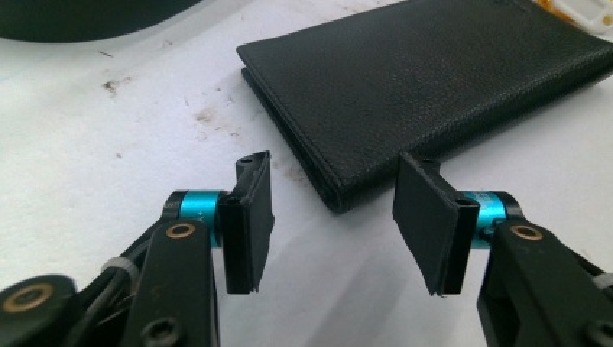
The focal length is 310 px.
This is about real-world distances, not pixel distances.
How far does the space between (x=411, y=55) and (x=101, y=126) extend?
0.150 m

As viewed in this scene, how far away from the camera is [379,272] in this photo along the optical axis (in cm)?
11.5

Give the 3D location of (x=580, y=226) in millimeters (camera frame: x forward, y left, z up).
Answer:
(132, -116, -22)

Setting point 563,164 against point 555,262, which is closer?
point 555,262

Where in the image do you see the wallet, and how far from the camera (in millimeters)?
(435, 80), 147 millimeters

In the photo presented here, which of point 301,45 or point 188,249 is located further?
point 301,45

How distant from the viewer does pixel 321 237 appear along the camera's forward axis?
0.393 feet

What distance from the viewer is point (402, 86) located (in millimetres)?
145

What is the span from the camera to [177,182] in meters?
0.127

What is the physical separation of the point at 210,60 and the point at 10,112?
0.301 ft

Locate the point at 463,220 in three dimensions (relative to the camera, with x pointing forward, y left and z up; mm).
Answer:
(71, -36, -11)

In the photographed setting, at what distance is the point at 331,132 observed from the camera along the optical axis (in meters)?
0.128

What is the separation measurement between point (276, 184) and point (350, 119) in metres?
0.041

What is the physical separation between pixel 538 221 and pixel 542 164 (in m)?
0.034

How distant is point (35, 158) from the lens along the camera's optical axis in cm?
12.8

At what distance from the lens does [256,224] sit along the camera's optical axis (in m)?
0.078

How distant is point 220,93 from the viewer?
0.155m
